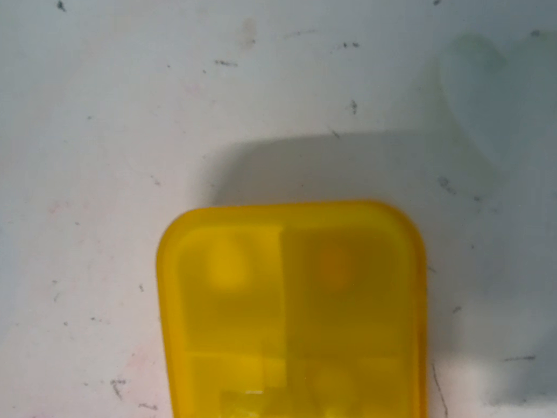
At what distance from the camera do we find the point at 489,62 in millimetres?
92

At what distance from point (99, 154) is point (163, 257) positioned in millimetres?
46

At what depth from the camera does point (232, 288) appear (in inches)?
3.75

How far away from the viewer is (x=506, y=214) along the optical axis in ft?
0.30

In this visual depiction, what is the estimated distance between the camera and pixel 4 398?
15.0 cm

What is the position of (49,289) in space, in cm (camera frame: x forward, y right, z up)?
(14.0, -7.5, -2.7)

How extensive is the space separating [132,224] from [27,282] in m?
0.04

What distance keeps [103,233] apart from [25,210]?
0.03 metres

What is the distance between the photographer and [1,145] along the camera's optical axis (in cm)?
14.1

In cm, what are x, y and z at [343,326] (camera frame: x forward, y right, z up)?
(8.6, 1.6, -2.7)

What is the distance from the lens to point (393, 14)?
3.93 inches

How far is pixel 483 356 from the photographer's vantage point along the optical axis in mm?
94

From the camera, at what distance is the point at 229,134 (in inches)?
4.58

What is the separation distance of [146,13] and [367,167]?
76 mm

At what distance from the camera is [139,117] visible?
0.12 meters

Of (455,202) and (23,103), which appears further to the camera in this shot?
(23,103)

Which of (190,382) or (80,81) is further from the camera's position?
(80,81)

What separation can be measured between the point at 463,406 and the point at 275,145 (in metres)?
0.09

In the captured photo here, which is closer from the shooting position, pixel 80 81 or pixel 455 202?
pixel 455 202

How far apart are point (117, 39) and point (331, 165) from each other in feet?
0.23

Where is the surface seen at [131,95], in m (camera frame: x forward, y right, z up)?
(0.126, -0.041, 0.030)
